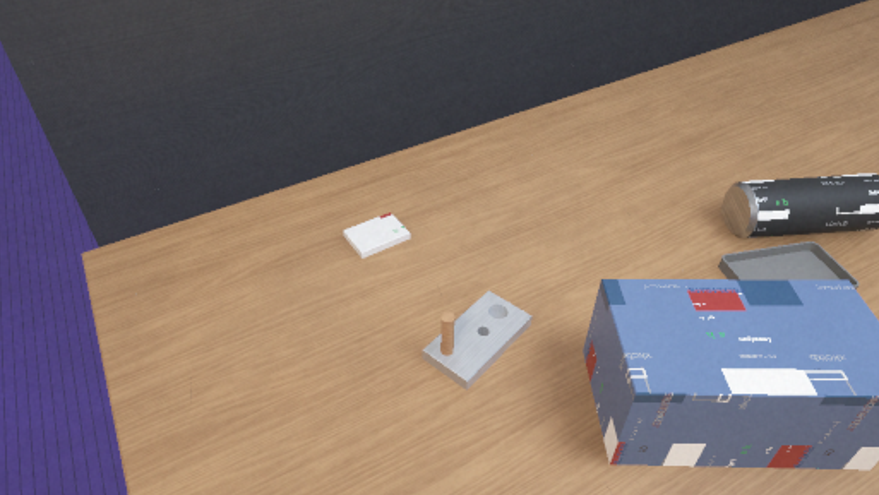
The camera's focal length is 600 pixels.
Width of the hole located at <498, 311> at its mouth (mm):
16
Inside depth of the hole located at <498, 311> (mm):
10
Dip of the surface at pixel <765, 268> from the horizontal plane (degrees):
0
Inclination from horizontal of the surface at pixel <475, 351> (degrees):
0
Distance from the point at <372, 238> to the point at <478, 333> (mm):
146
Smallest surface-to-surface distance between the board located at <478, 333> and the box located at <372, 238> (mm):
105
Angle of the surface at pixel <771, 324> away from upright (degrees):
90
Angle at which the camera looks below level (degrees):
42
